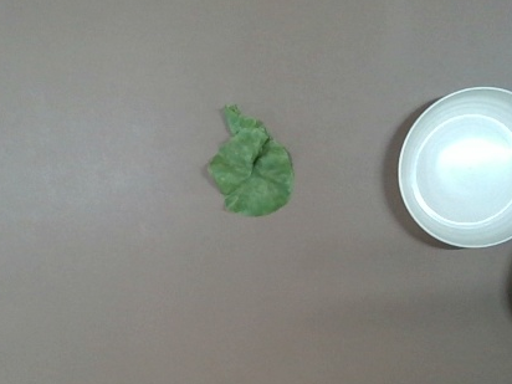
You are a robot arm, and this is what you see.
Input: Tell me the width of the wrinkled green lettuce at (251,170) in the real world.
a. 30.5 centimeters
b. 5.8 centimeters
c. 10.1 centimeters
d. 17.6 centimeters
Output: c
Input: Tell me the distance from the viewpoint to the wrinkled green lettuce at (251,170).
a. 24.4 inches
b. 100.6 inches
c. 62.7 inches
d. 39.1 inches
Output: a
